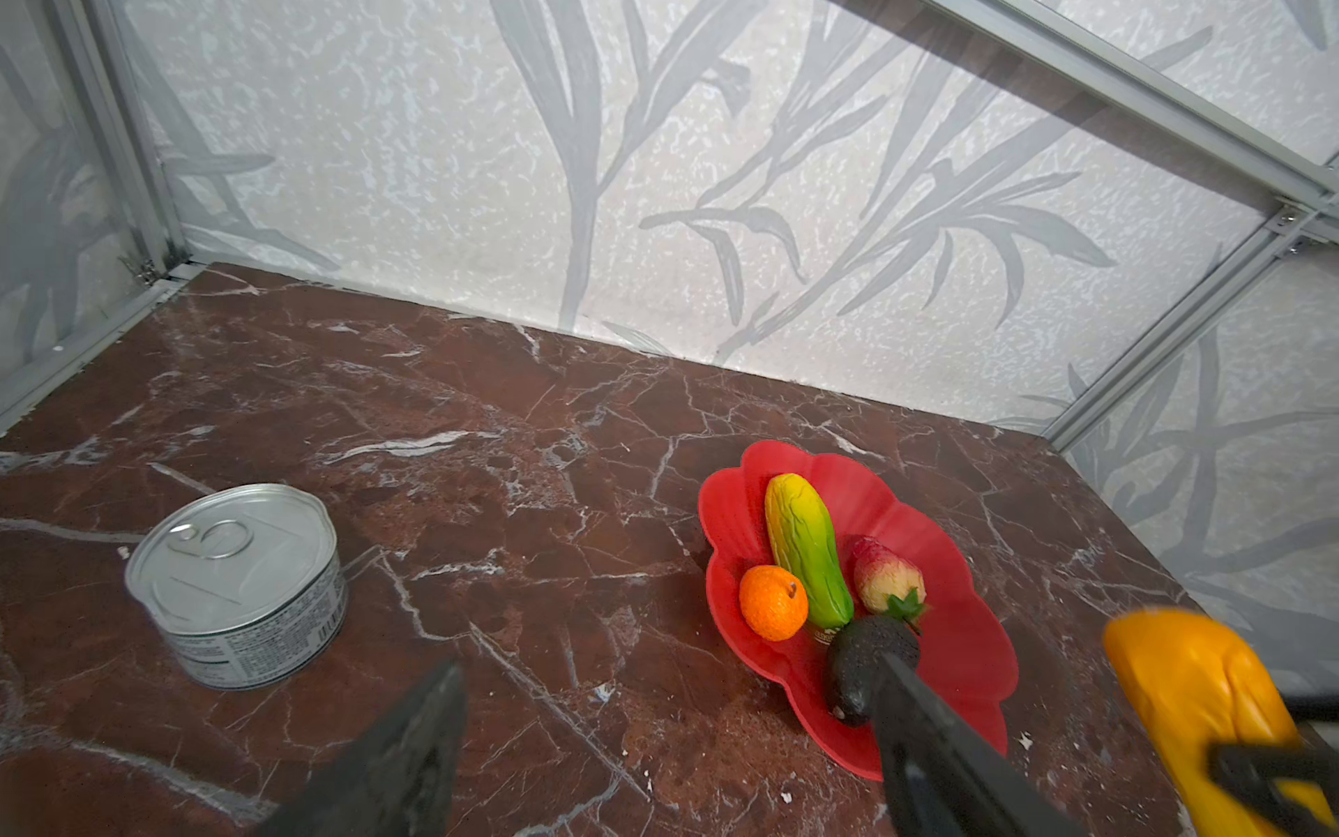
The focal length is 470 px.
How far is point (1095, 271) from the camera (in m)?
0.615
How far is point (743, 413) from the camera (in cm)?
54.3
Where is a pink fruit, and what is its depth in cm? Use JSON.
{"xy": [890, 585], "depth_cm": 37.2}
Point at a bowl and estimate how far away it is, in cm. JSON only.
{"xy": [969, 660], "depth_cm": 35.6}
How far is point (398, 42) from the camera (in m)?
0.396
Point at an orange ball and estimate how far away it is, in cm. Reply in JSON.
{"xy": [774, 600], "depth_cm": 32.7}
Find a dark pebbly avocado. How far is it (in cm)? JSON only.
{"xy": [876, 635], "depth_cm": 32.2}
